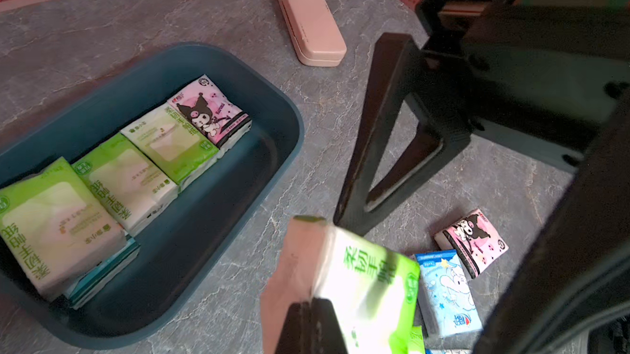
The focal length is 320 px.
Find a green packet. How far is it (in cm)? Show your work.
Position in the image: (59, 231)
Opposite edges: (22, 179), (88, 271)
Size in the image = √((88 - 22)² + (271 - 179)²) = 113 px
True size ≈ 7.4 cm
Distance from the camera = focal length × true size / size in the image = 320 × 7.4 / 113 = 21.0 cm
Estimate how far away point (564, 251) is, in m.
0.071
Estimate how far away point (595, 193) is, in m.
0.070
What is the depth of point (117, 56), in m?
0.370
